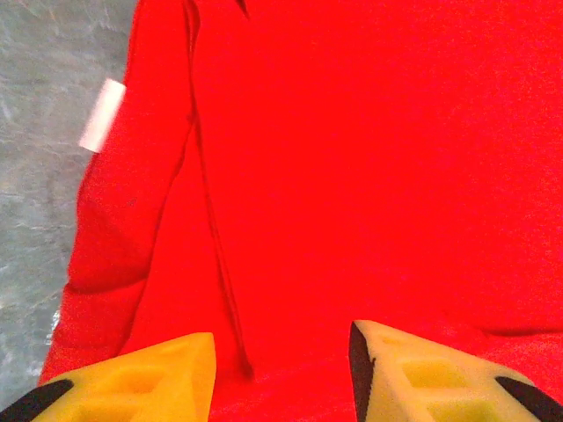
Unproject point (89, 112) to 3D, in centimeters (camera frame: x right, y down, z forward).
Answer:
(-7.7, -4.1, 14.0)

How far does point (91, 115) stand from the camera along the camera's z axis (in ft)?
0.460

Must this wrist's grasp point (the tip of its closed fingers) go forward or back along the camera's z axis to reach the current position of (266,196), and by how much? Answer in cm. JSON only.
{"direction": "forward", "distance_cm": 6.7}

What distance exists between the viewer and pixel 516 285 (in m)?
0.210

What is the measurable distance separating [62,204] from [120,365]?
0.311 feet

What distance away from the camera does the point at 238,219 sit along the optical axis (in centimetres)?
15.8

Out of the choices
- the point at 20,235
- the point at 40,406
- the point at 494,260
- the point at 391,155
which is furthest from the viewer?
the point at 494,260

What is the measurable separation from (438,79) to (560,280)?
0.155 metres

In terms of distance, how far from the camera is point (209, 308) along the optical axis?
0.519 ft

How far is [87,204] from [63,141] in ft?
0.092

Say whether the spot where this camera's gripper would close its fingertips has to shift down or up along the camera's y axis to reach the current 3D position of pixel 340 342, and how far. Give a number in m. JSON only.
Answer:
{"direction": "down", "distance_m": 0.032}

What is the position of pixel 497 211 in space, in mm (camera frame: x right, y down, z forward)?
(129, 0, 201)

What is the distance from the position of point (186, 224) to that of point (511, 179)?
0.185 meters

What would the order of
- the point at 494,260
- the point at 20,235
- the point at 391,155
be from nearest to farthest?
the point at 20,235 → the point at 391,155 → the point at 494,260

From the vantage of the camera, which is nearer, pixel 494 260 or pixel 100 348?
pixel 100 348

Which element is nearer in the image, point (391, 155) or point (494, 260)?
point (391, 155)

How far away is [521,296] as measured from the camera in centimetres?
21.1

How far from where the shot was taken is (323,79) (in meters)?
0.160

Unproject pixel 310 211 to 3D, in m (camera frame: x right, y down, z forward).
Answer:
(0.016, 0.000, 0.168)

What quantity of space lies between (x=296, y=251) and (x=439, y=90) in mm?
113

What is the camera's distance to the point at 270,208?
0.162 m

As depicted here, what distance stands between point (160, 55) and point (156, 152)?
39mm

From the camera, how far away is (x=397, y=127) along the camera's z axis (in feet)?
0.576

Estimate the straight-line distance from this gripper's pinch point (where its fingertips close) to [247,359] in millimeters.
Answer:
80

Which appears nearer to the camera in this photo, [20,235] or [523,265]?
[20,235]

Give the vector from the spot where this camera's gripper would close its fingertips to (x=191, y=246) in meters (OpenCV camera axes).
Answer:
(-0.039, -0.019, 0.060)

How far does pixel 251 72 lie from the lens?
15.1 cm
